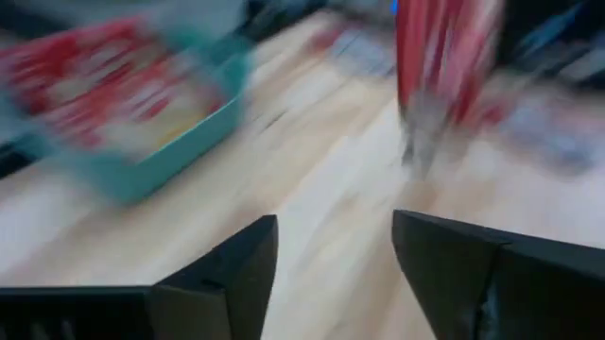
**Question:** Distance of the spot at <388, 128> from the lens? Reply in plain English.
**Answer:** Looks like 0.393 m.

**Question:** Does the camera see the spot at <290, 64> from a shorter distance than the spot at <484, 246>? Write 1 for yes and 0 for no.
**Answer:** 0

**Question:** What's the depth to the spot at <214, 304>? Reply in plain English.
**Answer:** I'd say 0.056 m.

